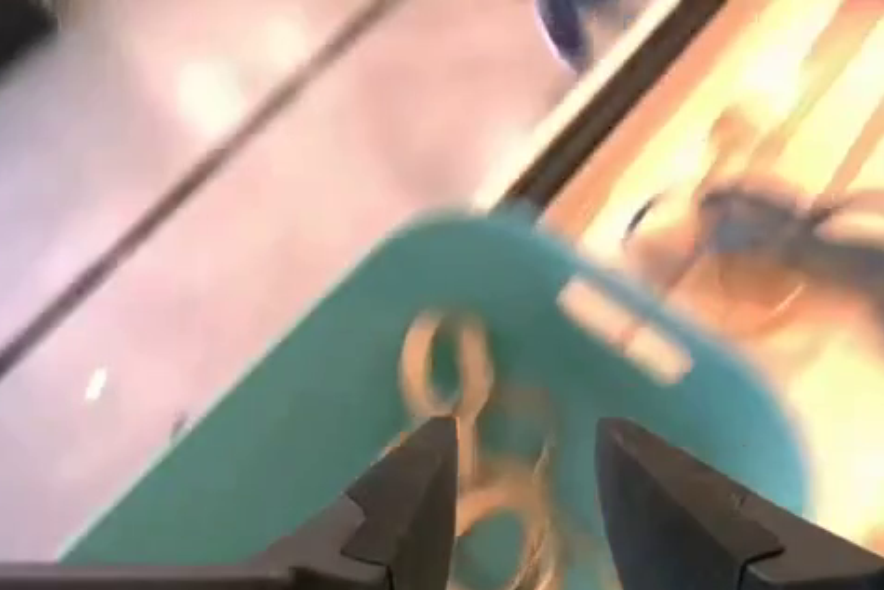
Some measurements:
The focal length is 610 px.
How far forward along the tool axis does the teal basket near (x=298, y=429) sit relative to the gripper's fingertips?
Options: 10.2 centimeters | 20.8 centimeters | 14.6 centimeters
14.6 centimeters
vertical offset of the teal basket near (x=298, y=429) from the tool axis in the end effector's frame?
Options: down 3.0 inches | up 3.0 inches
down 3.0 inches
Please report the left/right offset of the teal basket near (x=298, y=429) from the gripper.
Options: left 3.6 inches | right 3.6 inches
left 3.6 inches
